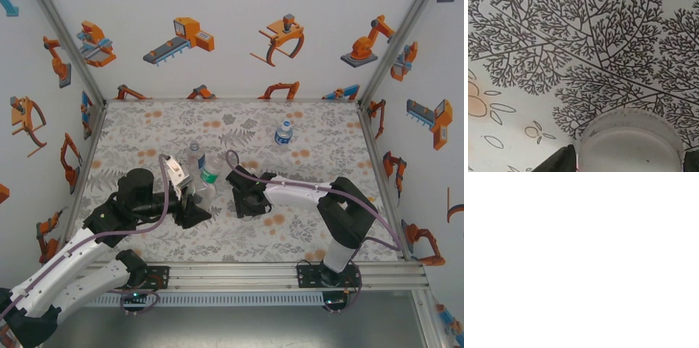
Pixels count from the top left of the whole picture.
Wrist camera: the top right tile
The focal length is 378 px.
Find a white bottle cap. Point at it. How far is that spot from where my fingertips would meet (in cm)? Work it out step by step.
Where the fingertips would meet: at (629, 156), depth: about 14.9 cm
White bottle cap: at (630, 156), depth: about 13.5 cm
Forward = object depth - fingertip depth = 13.5 - 14.9 = -1.4 cm
Right of the fingertips: about 0.1 cm
Down from the fingertips: about -0.2 cm
Straight-line distance = sqrt(forward^2 + right^2 + down^2) = sqrt((-1.4)^2 + 0.1^2 + (-0.2)^2) = 1.4 cm
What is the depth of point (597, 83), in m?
0.136
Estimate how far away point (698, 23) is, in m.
0.120
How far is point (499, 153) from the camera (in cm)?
15.9
